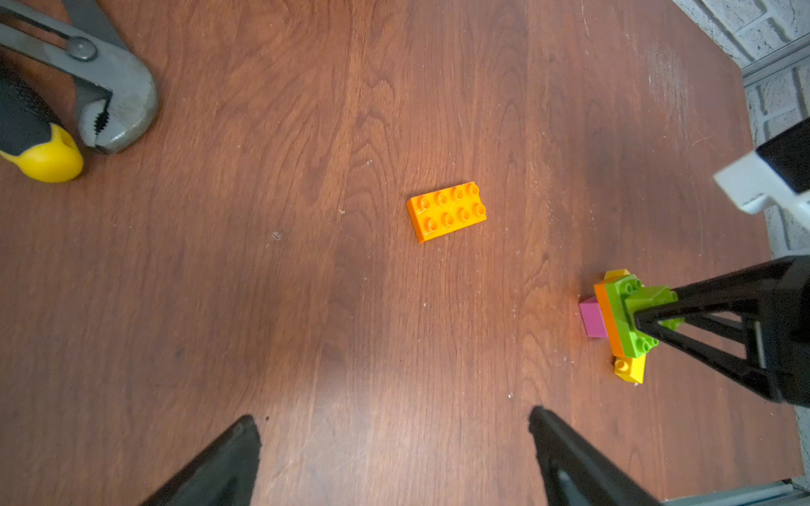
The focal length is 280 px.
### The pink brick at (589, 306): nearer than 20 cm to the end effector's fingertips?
nope

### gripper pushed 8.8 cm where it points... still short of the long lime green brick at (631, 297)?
yep

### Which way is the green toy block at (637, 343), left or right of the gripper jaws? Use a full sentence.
Aligning the TCP with the green toy block at (637, 343) requires a shift to the right.

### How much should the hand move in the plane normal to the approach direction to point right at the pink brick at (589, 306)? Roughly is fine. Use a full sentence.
The alignment correction needed for the pink brick at (589, 306) in the gripper's frame is 7 in right and 3 in down.

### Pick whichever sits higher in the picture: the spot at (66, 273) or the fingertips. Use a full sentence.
The spot at (66, 273) is higher in the picture.

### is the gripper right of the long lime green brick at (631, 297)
nope

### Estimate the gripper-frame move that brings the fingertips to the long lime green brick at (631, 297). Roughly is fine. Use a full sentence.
The hand-frame displacement from the fingertips to the long lime green brick at (631, 297) is 8 in right, 2 in down and 6 in forward.

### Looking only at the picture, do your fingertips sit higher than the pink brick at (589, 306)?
Nope.

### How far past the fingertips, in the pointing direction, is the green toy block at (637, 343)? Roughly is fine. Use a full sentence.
The forward offset of the green toy block at (637, 343) from the gripper's fingertips along the approach axis is 6 in.

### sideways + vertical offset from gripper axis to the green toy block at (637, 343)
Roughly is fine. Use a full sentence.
To line the gripper up with the green toy block at (637, 343) in its own frame, it should move 9 in right and 4 in down.

